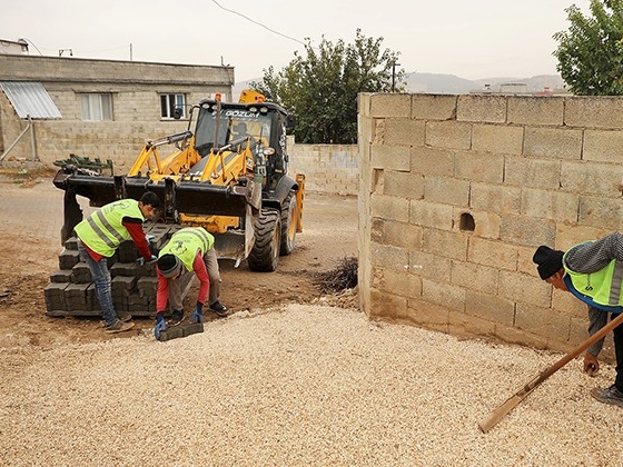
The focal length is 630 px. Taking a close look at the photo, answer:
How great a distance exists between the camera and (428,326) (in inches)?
233

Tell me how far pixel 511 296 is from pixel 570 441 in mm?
1588

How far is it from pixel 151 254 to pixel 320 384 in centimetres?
340

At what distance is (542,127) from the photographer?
4.87 meters

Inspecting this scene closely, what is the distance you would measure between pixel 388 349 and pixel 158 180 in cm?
440

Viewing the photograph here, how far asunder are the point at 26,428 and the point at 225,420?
1.34 m

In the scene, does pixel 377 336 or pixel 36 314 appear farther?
pixel 36 314

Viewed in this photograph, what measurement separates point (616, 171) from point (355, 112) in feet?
59.9

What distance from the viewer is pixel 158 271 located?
21.6 ft

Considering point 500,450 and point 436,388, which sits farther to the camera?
point 436,388

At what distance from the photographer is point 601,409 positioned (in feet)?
13.6

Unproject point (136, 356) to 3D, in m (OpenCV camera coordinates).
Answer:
(-1.55, 1.09, 5.70)

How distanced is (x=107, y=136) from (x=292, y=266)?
12596mm

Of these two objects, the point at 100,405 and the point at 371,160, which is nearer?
the point at 100,405

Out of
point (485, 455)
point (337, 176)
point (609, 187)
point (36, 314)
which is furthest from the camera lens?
point (337, 176)

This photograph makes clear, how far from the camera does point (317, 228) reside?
14738 millimetres

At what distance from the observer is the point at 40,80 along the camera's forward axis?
23438mm

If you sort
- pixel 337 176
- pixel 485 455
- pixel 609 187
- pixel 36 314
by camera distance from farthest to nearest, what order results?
pixel 337 176 > pixel 36 314 > pixel 609 187 > pixel 485 455

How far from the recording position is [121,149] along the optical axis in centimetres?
2098

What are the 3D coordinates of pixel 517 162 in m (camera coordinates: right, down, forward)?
(1.67, -0.57, 5.04)

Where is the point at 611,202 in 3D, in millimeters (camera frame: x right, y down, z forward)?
(2211, -226, 4561)

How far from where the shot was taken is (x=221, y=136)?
33.5ft

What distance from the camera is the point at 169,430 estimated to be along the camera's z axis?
4233mm
